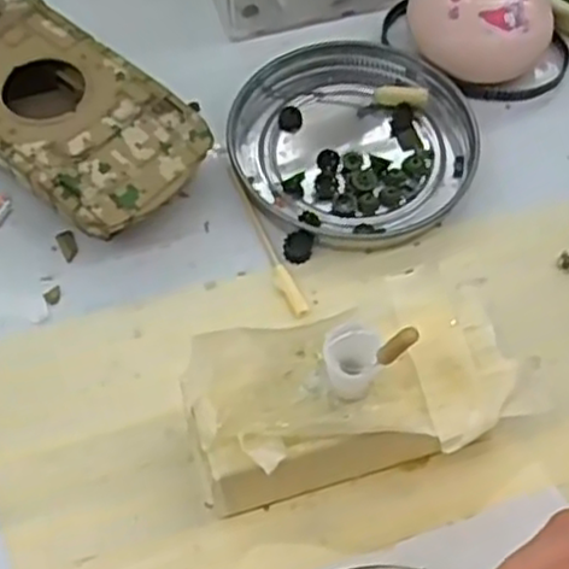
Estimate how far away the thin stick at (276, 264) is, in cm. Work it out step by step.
Edge pixels: (227, 166), (307, 312)
True size ≈ 5.1 cm
Size in the image = √((307 - 227)² + (312 - 166)²) = 166 px
Focal length ≈ 850 px
Distance = focal length · true size / size in the image = 850 · 5.1 / 166 = 26.1 cm
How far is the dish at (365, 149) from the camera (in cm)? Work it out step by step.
Edge pixels: (226, 145), (479, 145)
True size ≈ 8.3 cm
Size in the image = 479 - 226 = 253 px
Distance = focal length · true size / size in the image = 850 · 8.3 / 253 = 27.9 cm
